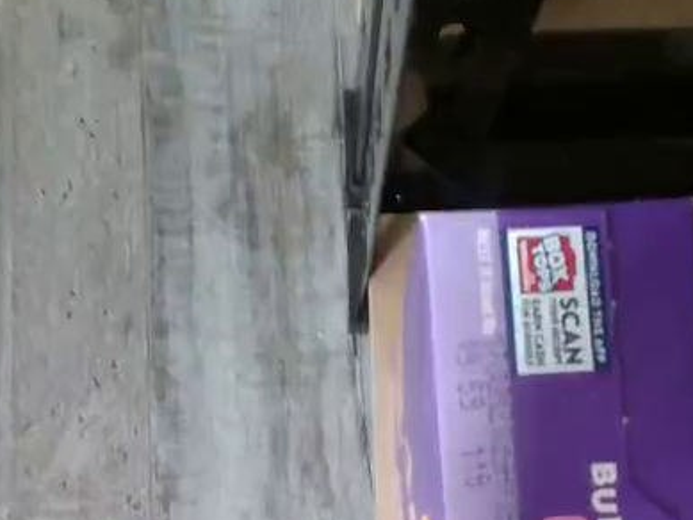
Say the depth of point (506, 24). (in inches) 10.3 inches
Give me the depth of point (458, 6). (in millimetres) 254 millimetres
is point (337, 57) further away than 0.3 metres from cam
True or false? true
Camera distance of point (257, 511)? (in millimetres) 436 millimetres
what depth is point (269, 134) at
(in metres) 0.474 metres
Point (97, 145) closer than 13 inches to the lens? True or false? false
